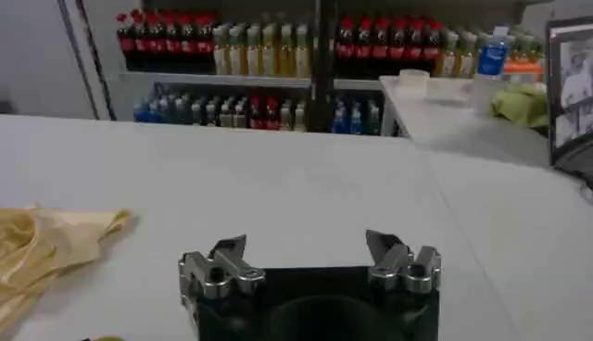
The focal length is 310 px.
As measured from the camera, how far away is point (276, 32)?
1.317 m

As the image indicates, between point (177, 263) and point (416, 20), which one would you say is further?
point (416, 20)

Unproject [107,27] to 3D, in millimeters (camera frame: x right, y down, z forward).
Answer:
(-1195, -926, 1886)

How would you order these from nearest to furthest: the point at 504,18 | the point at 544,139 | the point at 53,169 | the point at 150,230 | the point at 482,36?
the point at 150,230 → the point at 53,169 → the point at 544,139 → the point at 482,36 → the point at 504,18

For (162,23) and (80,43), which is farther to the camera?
(80,43)

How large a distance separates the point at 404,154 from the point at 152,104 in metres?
1.324

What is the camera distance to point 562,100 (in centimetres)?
55.8

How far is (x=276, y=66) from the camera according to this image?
134.1 cm

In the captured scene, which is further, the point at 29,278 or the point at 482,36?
the point at 482,36

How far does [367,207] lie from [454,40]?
1.113 metres

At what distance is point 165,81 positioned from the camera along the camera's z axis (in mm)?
1381

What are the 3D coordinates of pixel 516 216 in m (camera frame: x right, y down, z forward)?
(0.311, 0.057, 0.437)

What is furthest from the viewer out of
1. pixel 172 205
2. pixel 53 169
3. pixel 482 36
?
pixel 482 36

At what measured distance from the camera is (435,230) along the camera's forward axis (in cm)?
40.8

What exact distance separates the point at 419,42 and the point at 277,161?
1.019m

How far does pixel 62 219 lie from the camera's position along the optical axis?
0.401 meters

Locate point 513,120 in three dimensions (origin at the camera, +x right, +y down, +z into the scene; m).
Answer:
(0.531, -0.138, 0.755)

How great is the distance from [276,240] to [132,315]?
0.170 metres

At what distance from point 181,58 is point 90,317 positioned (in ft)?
4.305

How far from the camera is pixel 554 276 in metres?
0.344

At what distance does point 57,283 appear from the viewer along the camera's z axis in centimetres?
32.0

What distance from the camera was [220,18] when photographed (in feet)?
4.789

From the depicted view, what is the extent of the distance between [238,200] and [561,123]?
60.3 centimetres
